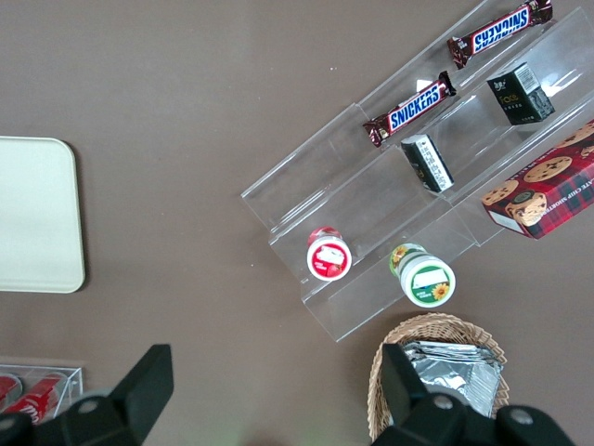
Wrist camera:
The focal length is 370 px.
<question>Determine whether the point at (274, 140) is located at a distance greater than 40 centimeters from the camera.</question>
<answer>Yep</answer>
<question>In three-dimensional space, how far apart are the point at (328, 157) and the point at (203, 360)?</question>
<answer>41.8 centimeters</answer>
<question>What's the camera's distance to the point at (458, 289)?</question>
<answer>63.4 centimeters</answer>
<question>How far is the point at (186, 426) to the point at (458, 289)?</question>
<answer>54.7 centimeters</answer>
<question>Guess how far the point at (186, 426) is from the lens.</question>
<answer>68.0 centimeters</answer>
